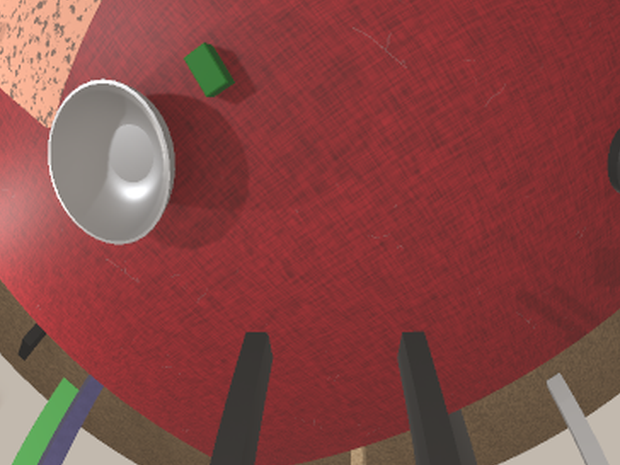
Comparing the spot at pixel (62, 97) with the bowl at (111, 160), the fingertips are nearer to the bowl at (111, 160).
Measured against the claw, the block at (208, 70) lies left.
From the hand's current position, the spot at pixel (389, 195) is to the right.
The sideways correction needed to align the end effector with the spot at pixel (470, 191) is 13 cm right.
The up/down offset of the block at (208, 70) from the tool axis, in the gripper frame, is 9 cm up.
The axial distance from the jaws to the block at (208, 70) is 18 cm.
